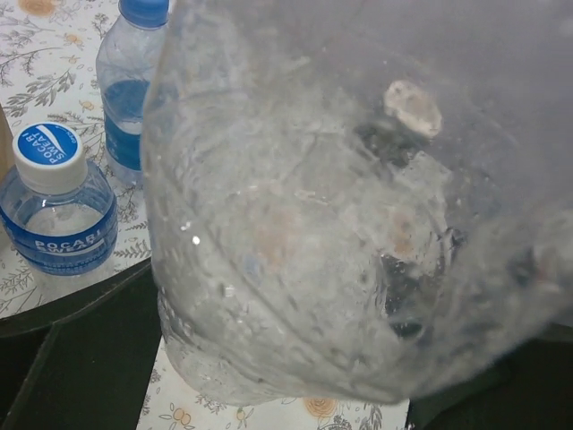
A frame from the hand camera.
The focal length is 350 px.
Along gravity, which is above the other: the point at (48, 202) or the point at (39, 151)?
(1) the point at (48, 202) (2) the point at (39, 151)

2

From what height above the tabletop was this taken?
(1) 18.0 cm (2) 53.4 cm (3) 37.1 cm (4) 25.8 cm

3

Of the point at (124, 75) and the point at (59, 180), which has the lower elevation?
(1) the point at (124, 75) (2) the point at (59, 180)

1

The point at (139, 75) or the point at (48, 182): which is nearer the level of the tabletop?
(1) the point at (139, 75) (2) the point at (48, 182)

1

